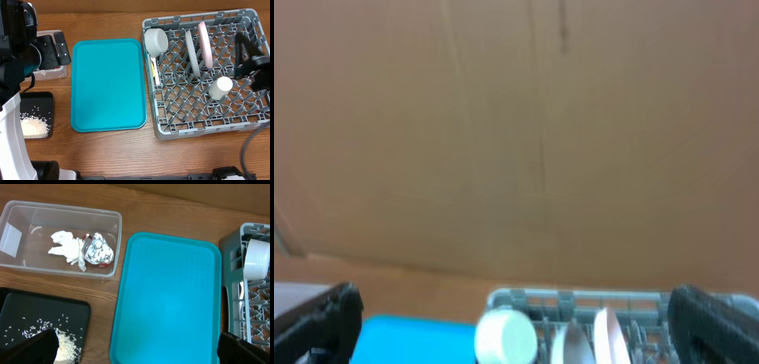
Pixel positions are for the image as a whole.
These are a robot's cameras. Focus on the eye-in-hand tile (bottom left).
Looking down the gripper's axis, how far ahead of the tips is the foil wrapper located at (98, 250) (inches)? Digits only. 15.9
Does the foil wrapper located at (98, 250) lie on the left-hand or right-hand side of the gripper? left
